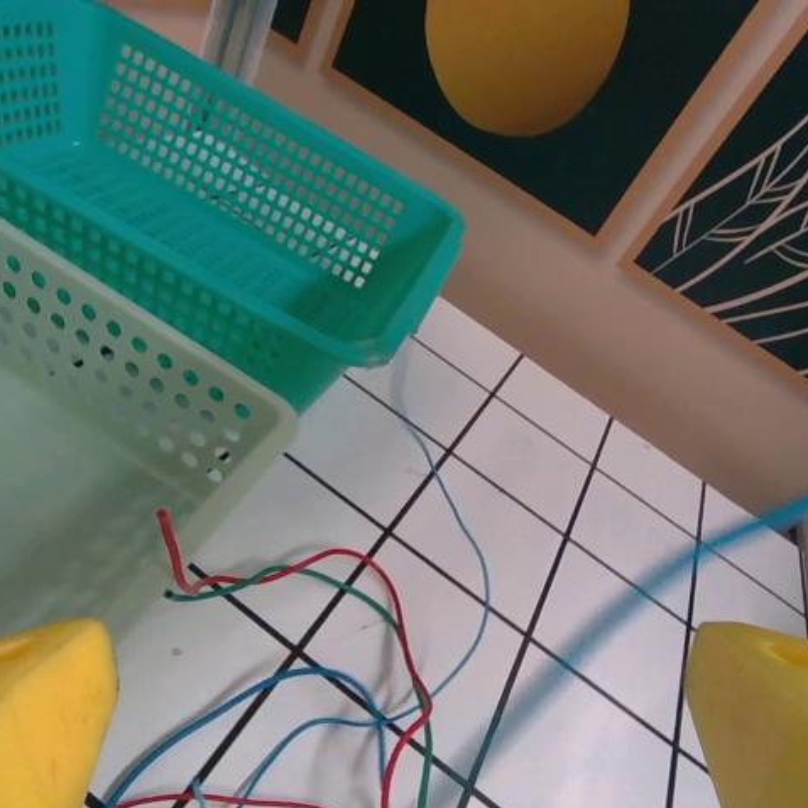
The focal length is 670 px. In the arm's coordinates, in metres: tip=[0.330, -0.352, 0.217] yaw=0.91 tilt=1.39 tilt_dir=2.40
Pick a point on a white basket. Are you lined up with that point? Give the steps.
White basket: at (10, 491)
Going straight down, the gripper lands: below the image
Error right in the image ≈ -0.108 m
Error up in the image ≈ 0.167 m
Image right, in the arm's axes = (cos(yaw), sin(yaw)) = (cos(0.91), sin(0.91)) = (0.614, 0.790)
Image up, in the arm's axes = (-sin(yaw), cos(yaw)) = (-0.790, 0.614)
Move = error right × image right + error up × image up = -0.108 × (0.614, 0.790) + 0.167 × (-0.790, 0.614) = (-0.198, 0.017) m
Target = tip + move = (0.330, -0.352) + (-0.198, 0.017) = (0.132, -0.335) m
Distance to move = √((-0.198)² + 0.017²) = 0.199 m
Lined up (within 0.02 m)? 0.199 ≥ 0.02, so no
